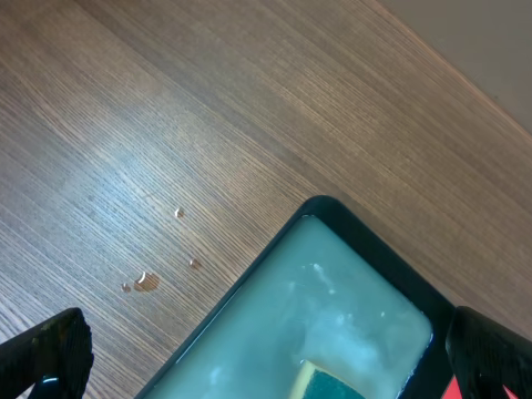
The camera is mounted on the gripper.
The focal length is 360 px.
**How far from the tips of my gripper is the green-yellow sponge?**
I estimate 22 cm.

